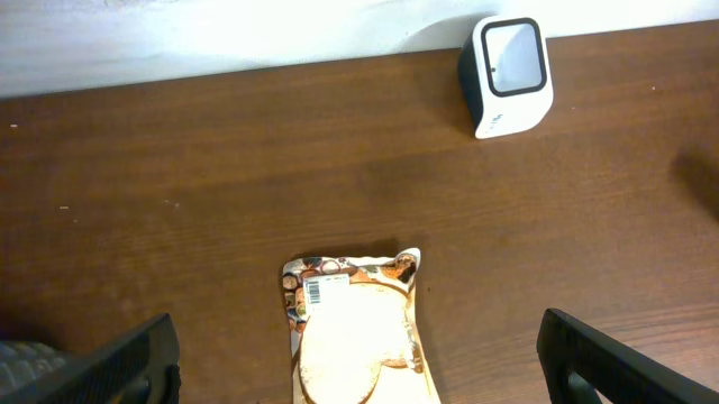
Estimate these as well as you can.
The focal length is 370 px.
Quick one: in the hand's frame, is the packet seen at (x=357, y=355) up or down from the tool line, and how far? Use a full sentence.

The gripper's vertical error to the packet seen at (x=357, y=355), expressed in its own frame, is 0.233 metres down.

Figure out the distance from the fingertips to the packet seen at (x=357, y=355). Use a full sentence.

The gap from the gripper tips to the packet seen at (x=357, y=355) is around 0.305 metres.

